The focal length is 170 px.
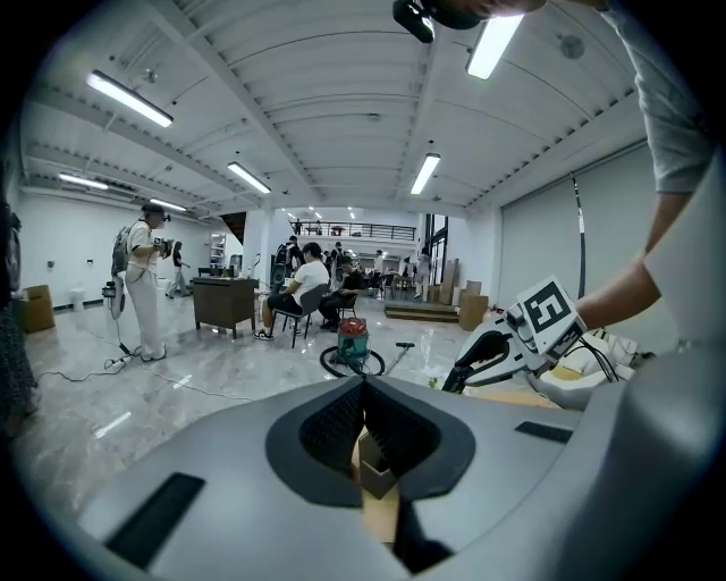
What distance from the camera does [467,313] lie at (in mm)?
3066

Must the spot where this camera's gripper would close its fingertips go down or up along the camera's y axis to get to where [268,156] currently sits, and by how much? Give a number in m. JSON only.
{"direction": "up", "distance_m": 2.399}

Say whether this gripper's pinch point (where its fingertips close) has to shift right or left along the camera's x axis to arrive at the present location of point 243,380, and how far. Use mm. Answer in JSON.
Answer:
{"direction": "left", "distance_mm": 977}

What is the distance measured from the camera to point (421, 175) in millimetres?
2258

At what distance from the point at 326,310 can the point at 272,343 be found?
2.890 ft

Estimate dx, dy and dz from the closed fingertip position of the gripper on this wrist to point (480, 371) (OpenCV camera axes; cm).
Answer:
(17.0, 6.5, 10.2)

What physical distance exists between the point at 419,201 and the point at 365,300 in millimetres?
2905

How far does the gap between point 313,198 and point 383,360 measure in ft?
13.297

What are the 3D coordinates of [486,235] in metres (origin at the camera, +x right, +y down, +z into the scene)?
(2.677, -1.223, 3.098)

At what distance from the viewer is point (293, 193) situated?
3.764 metres

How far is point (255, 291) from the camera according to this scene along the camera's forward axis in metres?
2.884

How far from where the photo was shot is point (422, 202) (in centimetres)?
376.8

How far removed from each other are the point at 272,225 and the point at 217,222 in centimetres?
227.9

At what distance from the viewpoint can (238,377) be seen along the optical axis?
46.57 inches

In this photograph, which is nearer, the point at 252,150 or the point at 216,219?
the point at 252,150

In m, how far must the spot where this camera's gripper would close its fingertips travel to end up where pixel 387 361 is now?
1.853

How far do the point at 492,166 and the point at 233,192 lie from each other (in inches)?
207.07

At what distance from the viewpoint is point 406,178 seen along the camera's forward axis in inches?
110.68

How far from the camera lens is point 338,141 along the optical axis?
203.1 centimetres

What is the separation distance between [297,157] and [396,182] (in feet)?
6.375

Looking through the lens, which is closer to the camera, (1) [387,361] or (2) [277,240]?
(1) [387,361]

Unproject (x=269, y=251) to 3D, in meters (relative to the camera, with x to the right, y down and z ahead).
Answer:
(-2.507, -1.126, 4.301)

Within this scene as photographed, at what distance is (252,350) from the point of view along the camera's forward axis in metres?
1.682

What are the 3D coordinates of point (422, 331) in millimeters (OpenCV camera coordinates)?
(1095, 706, 2914)

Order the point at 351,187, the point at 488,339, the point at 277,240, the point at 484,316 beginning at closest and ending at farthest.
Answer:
the point at 488,339 < the point at 484,316 < the point at 351,187 < the point at 277,240

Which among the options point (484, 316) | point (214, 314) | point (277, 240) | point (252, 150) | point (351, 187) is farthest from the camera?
point (277, 240)

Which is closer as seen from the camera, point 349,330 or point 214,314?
point 349,330
